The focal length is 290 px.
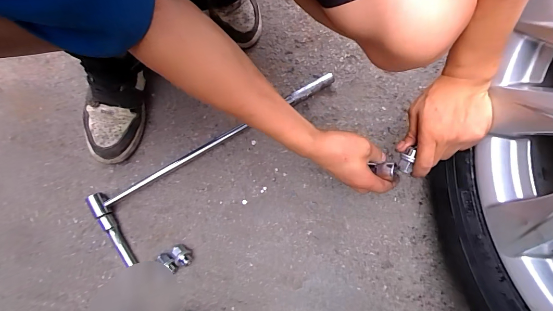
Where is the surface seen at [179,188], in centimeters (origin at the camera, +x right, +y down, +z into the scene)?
(-17.3, 5.9, 51.8)

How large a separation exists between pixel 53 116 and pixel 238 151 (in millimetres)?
346

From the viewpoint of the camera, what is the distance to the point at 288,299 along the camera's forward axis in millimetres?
483

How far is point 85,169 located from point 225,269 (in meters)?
0.309

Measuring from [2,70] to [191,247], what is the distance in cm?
48.6

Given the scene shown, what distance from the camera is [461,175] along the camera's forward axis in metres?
0.399

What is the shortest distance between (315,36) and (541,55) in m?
0.357

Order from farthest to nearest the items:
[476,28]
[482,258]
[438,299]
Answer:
1. [438,299]
2. [482,258]
3. [476,28]

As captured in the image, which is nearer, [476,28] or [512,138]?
[476,28]

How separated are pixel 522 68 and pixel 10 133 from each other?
2.570 feet

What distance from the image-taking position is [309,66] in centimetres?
56.9

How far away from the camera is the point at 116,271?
0.483 meters

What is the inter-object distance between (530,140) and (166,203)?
537 millimetres

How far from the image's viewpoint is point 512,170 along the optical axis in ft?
1.171

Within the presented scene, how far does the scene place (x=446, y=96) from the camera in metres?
0.357

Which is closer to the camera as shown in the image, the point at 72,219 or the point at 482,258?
the point at 482,258

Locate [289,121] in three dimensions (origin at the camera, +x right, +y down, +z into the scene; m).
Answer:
(0.015, -0.040, 0.340)

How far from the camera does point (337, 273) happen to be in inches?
19.41

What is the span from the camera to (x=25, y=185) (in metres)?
0.502

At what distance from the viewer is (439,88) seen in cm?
36.5

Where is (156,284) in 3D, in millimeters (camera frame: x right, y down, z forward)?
(-199, 215, 482)

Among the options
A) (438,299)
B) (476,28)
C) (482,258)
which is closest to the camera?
(476,28)

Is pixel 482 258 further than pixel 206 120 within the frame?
No
